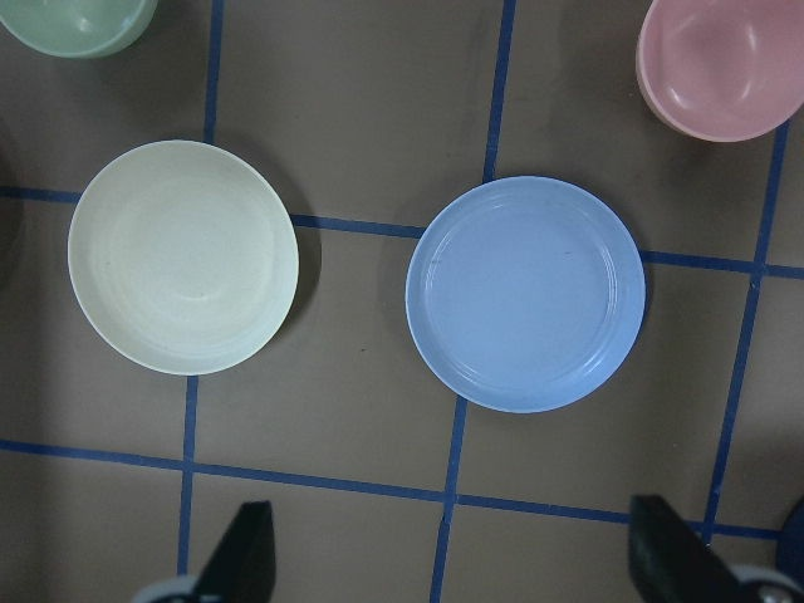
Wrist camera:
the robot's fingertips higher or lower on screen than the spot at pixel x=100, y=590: higher
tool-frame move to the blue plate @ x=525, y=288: 9.3cm right; 3.7cm up; 35.6cm forward
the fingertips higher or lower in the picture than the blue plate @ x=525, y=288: lower
